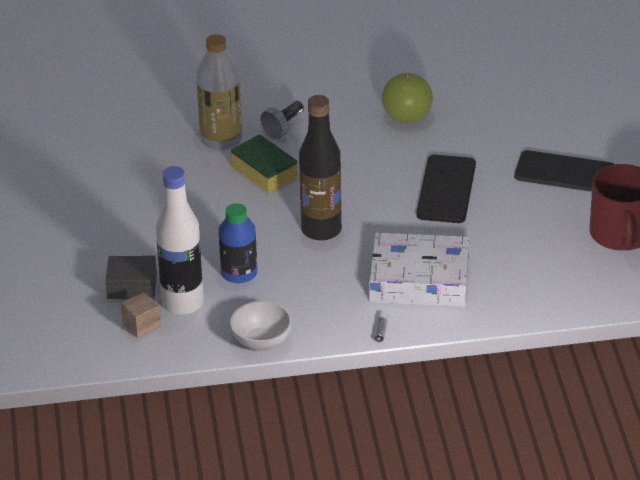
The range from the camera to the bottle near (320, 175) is 3.49 m.
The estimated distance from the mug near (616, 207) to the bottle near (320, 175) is 0.43 m.
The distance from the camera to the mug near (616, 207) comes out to 3.49 m.
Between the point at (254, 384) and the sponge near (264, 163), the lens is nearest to the sponge near (264, 163).
